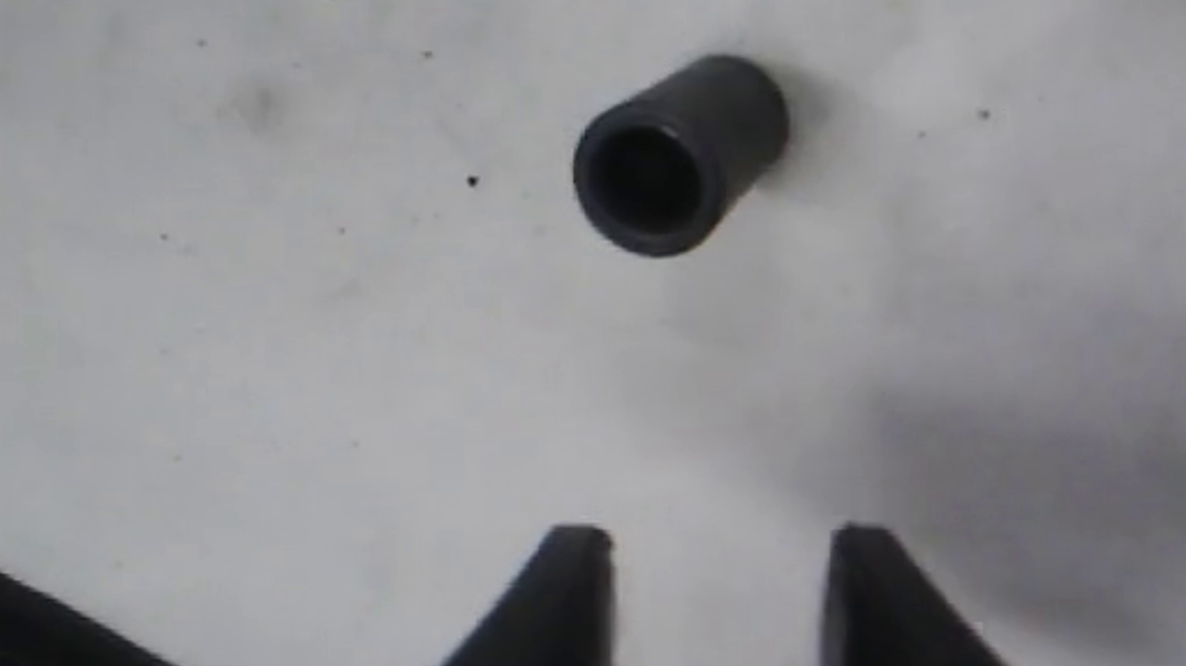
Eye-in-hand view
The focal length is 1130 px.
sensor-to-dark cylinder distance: 133 mm
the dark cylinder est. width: 16 mm
